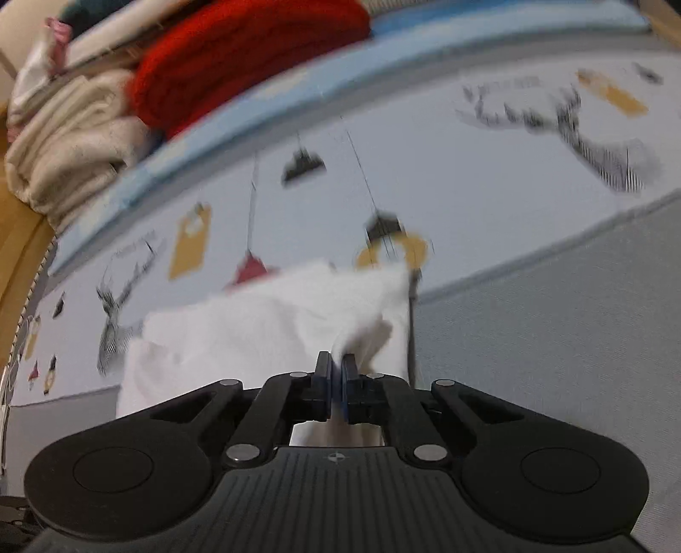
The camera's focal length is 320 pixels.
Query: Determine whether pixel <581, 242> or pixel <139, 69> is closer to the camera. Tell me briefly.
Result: Pixel <581, 242> is the nearer one.
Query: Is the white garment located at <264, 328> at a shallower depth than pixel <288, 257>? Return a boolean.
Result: true
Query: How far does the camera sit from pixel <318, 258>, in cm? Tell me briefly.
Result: Around 28.3 cm.
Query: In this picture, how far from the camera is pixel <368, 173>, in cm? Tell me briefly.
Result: Pixel <368, 173> sits about 32.2 cm away.
